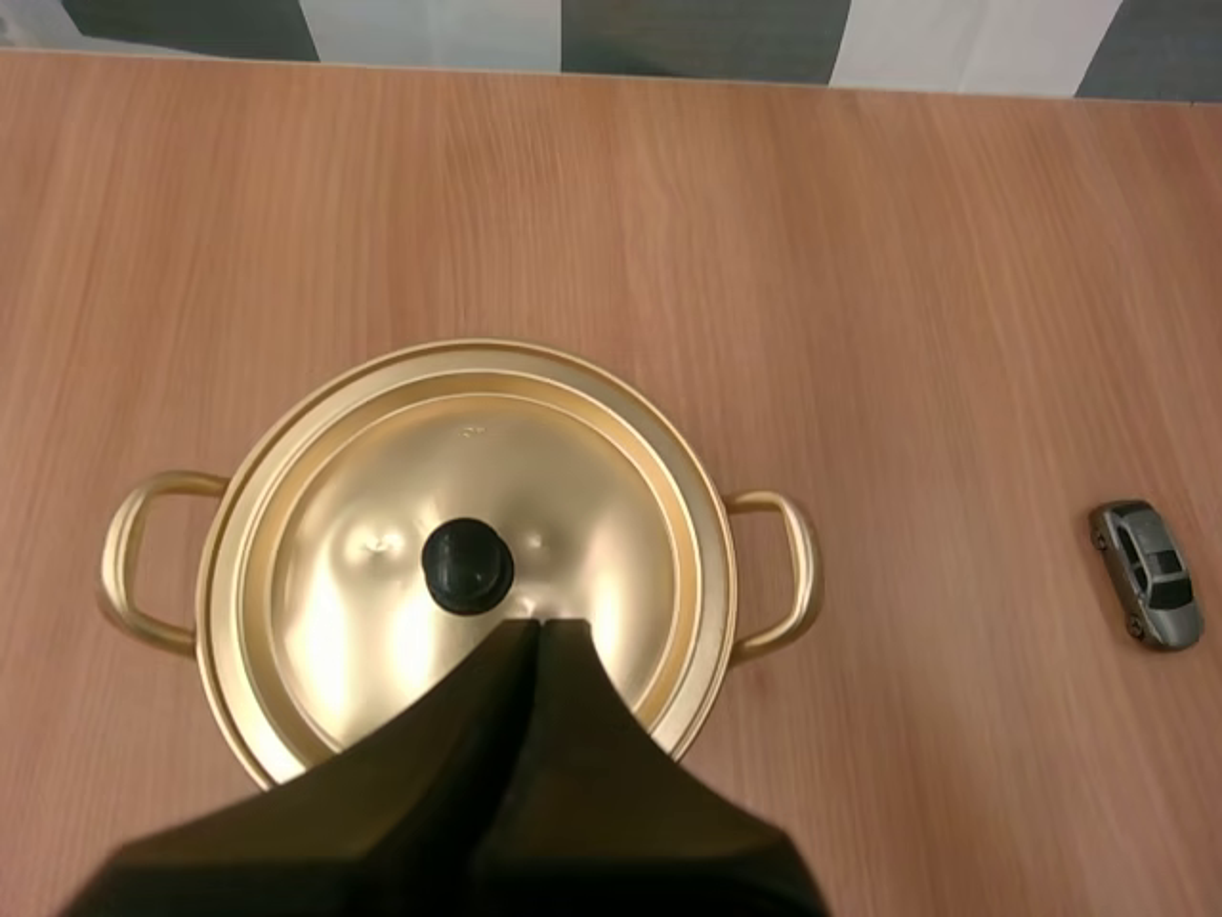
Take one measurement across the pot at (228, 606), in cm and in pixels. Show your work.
Actual size ~ 20.7 cm
Opposite edges: (102, 583), (810, 531)
Size in the image = sqrt((810 - 102)**2 + (583 - 531)**2) = 710 px
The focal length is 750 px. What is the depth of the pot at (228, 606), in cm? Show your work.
Distance from the camera = focal length * actual size / size in the image = 750 * 20.7 / 710 = 21.9 cm
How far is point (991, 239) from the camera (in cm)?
40.2
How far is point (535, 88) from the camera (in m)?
0.404
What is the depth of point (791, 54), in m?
0.416
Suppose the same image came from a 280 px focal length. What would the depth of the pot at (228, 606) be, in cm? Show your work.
Distance from the camera = focal length * actual size / size in the image = 280 * 20.7 / 710 = 8.2 cm
